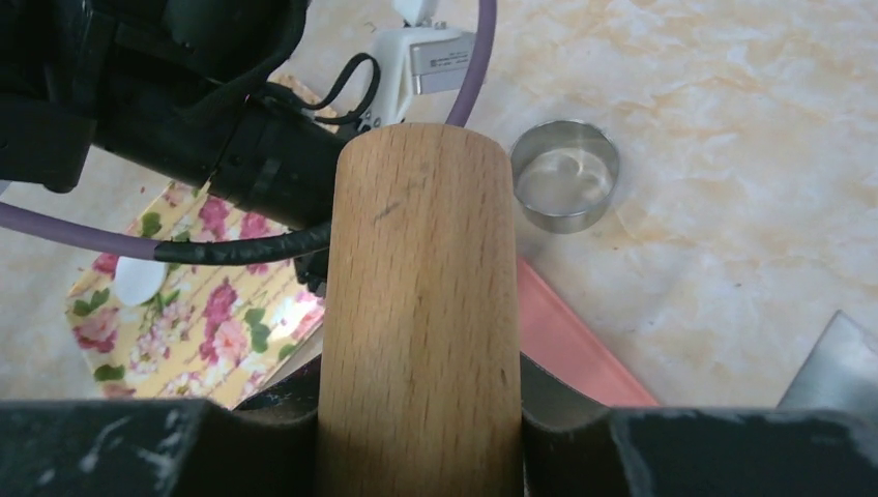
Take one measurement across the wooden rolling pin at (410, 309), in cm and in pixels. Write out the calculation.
Actual span ≈ 3.3 cm
Opposite edges: (326, 310), (516, 309)
Span in the image = √((516 − 326)² + (310 − 309)²) = 190 px
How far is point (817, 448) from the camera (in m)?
0.031
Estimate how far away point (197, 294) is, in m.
0.374
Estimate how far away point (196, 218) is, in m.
0.401
